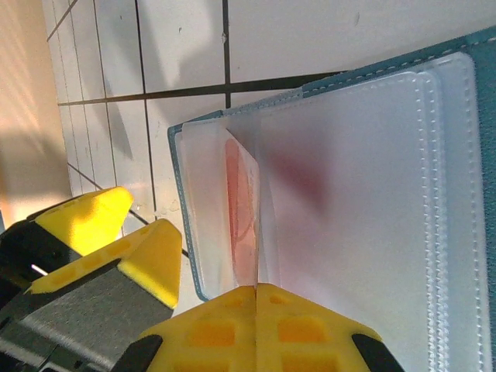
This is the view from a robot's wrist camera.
From the end effector fingertips to the pink-red card located at (242, 209) it is 43 millimetres.
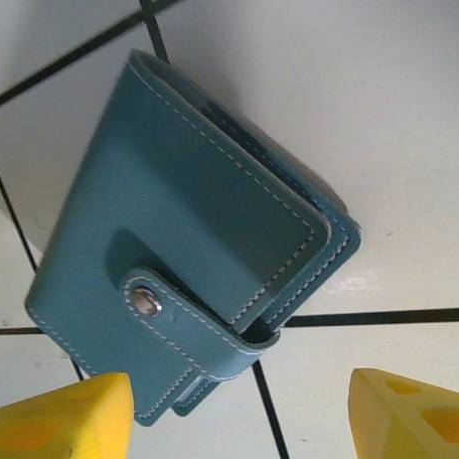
From the end effector fingertips to the round snap located at (147, 300) it is 41 millimetres.
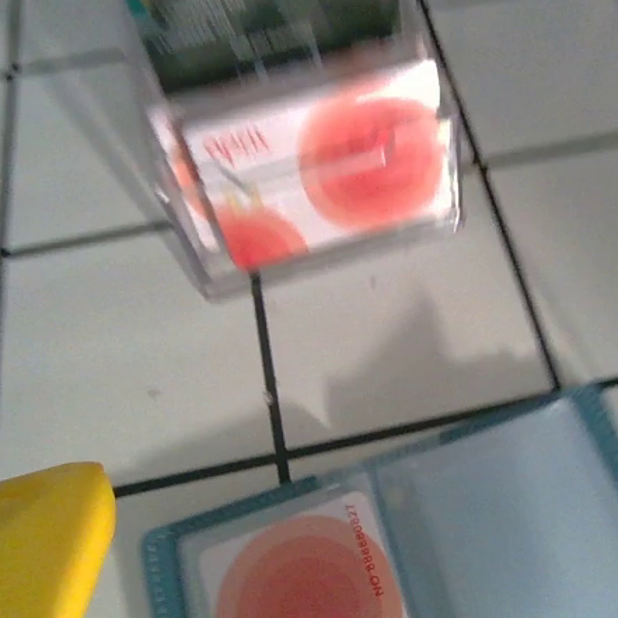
From the end effector fingertips to the unfolded card holder located at (519, 513) it is 100 millimetres.
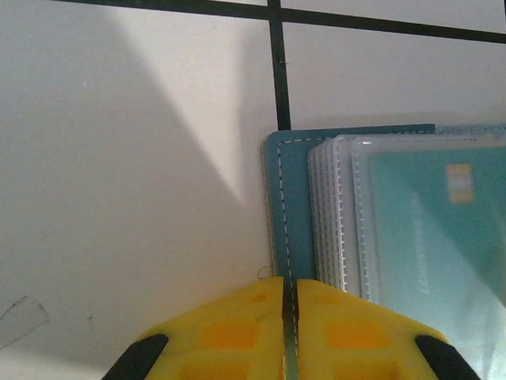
From the end effector fingertips to the teal credit card located at (449, 246) it is 48 millimetres.
